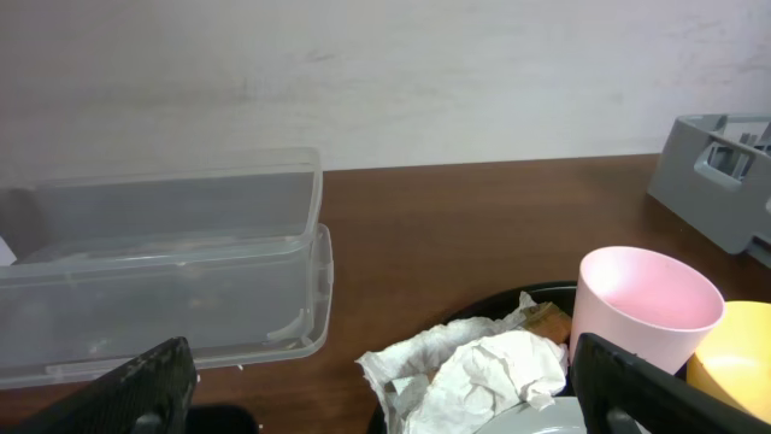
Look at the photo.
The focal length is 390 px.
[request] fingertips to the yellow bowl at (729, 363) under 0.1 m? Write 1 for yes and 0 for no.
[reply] 0
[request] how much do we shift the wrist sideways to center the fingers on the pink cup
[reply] 0.183 m right, more or less.
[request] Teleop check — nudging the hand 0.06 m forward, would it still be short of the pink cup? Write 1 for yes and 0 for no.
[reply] 1
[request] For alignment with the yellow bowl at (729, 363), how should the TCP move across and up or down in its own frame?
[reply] The gripper should go 0.250 m right and 0.147 m down.
